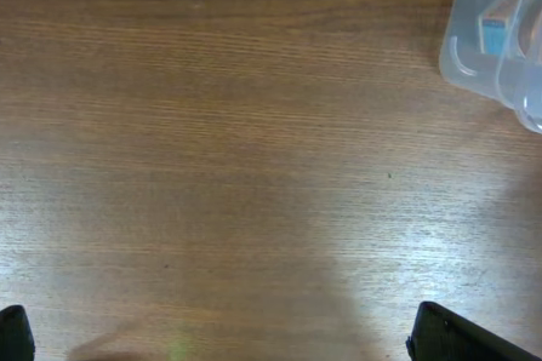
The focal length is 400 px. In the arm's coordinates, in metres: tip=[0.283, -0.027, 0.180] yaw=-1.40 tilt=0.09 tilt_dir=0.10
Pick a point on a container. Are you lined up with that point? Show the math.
Container: pixel (528, 45)
Spot straight below the gripper: (223, 136)
Offset right in the picture ≈ 0.129 m
Offset up in the picture ≈ 0.064 m
Picture right, in the arm's axes = (cos(yaw), sin(yaw)) = (cos(-1.40), sin(-1.40)) = (0.170, -0.985)
Picture up, in the arm's axes = (-sin(yaw), cos(yaw)) = (0.985, 0.170)
Move = offset right × picture right + offset up × picture up = 0.129 × (0.170, -0.985) + 0.064 × (0.985, 0.170) = (0.085, -0.116) m
New position = tip + move = (0.283, -0.027) + (0.085, -0.116) = (0.368, -0.143) m
Distance to move = √(0.085² + (-0.116)²) = 0.144 m
Lined up (within 0.02 m)? 0.144 ≥ 0.02, so no
